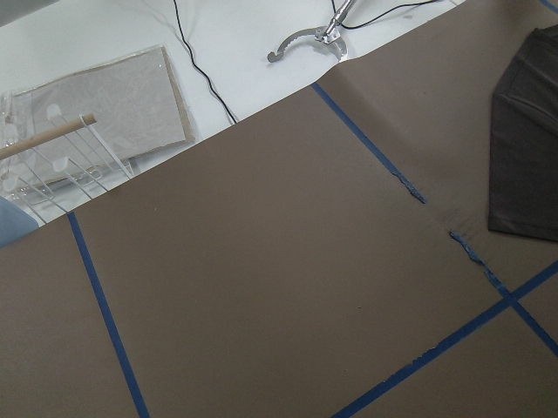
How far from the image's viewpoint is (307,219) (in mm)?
519

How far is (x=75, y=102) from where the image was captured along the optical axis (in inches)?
31.54

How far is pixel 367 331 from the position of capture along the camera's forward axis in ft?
1.467

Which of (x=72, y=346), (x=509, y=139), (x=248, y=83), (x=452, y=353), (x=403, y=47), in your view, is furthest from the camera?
(x=248, y=83)

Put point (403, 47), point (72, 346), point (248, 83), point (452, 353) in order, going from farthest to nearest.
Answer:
point (248, 83), point (403, 47), point (72, 346), point (452, 353)

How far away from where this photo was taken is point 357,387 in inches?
16.64

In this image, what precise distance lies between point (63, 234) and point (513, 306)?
1.849 ft

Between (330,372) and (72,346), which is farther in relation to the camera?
(72,346)

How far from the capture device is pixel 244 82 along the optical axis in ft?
2.579

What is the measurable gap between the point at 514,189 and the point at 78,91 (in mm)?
794

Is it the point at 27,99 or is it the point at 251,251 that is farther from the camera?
the point at 27,99

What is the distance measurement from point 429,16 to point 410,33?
0.216 metres

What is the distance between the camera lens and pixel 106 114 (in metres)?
0.776

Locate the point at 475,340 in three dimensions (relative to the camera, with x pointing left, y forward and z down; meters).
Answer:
(-0.208, 0.430, 0.138)

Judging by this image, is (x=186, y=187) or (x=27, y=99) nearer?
(x=186, y=187)

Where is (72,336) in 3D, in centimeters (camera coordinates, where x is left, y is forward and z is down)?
(24.6, 48.2, 14.9)

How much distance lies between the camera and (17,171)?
69.5cm

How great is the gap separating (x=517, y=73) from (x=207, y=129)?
506 millimetres

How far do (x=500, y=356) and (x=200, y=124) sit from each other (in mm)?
589

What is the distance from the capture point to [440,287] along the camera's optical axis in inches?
18.11

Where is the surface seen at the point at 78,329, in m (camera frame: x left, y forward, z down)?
(0.240, 0.485, 0.142)

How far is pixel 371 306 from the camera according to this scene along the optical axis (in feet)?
1.508

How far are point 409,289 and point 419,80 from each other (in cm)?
32.4
